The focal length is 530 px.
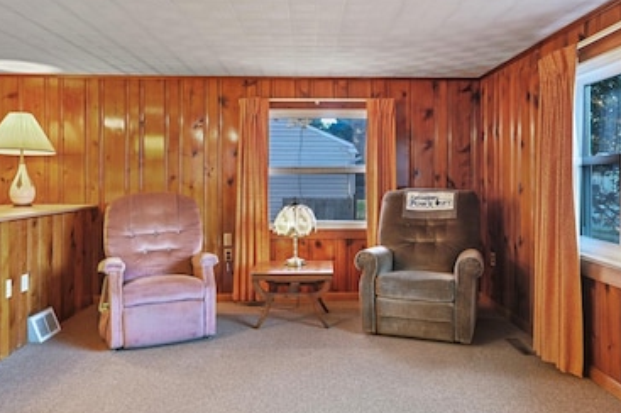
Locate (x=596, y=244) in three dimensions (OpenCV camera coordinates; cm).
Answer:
(183, 24, 336)

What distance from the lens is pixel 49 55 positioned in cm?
422

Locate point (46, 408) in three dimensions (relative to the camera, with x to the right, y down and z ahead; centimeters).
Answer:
(-136, 103, 292)

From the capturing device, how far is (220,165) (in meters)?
5.27

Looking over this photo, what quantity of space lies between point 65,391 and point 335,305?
249 centimetres

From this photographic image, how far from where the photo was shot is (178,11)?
3.06 metres

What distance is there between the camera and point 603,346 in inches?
122

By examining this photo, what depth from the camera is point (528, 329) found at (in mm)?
4111

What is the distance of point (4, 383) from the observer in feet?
10.8

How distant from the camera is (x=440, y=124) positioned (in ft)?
17.1

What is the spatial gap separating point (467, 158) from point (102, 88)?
12.2 ft

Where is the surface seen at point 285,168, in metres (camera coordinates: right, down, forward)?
(-0.25, -0.40, 5.35)

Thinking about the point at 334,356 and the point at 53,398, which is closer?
the point at 53,398

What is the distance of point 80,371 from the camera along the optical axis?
137 inches

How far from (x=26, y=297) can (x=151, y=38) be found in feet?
6.97

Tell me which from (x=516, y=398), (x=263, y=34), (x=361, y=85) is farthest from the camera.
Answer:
(x=361, y=85)

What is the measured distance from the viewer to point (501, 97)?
4535mm

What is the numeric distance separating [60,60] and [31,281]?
181 centimetres

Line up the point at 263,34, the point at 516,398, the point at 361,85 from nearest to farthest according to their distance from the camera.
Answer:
the point at 516,398, the point at 263,34, the point at 361,85

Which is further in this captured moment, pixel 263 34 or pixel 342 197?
pixel 342 197

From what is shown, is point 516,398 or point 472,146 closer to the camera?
point 516,398

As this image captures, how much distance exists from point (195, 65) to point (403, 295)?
2.64 metres

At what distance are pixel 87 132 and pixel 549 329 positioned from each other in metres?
4.40
